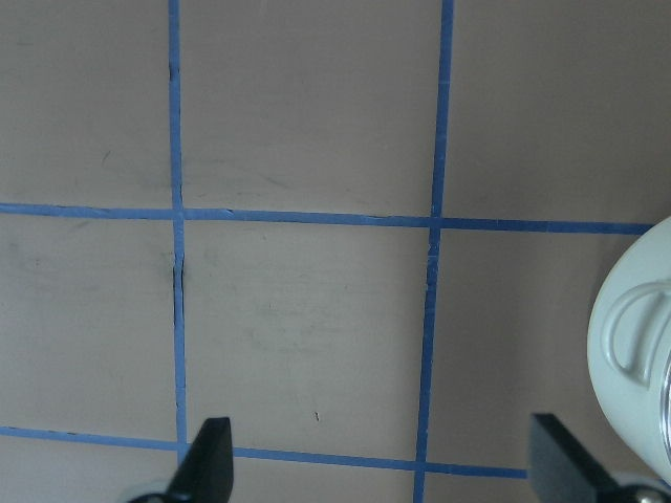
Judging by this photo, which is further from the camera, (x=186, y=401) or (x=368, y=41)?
(x=186, y=401)

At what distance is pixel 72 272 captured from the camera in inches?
18.82

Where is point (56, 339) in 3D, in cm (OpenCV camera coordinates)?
(-28.8, 9.0, 49.1)

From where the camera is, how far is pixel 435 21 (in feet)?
1.345

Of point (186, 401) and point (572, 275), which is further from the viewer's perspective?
point (186, 401)

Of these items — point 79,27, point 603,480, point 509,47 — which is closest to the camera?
point 603,480

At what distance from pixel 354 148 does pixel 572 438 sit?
1.113 ft

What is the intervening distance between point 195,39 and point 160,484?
0.442m

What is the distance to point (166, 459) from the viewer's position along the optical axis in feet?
1.637

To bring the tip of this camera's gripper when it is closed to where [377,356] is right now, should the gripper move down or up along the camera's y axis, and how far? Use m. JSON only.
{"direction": "down", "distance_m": 0.042}

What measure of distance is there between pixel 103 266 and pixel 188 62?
0.212 metres

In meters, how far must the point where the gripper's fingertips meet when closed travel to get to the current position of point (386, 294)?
0.292

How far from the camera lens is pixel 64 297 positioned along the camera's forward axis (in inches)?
19.01

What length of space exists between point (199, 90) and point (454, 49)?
0.746 feet

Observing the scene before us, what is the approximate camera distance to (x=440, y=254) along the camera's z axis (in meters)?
0.439

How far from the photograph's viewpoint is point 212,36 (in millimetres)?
430

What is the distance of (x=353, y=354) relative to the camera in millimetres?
462

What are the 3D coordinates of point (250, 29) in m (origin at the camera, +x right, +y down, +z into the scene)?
(-0.079, -0.194, 0.426)

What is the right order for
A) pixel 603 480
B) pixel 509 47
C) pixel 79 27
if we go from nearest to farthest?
1. pixel 603 480
2. pixel 509 47
3. pixel 79 27

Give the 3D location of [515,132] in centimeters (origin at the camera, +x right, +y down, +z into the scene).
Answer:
(15.1, -10.2, 41.7)

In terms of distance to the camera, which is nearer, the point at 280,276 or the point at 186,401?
the point at 280,276

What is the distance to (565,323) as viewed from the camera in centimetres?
43.7

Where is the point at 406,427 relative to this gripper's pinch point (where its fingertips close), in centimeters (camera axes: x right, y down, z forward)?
(5.2, 11.2, 30.7)

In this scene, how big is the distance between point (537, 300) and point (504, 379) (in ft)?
0.264

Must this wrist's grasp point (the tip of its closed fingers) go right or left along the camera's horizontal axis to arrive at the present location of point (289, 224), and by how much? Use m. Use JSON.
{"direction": "left", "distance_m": 0.058}

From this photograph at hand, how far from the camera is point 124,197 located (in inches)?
18.15

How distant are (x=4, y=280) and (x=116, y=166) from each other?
0.171 meters
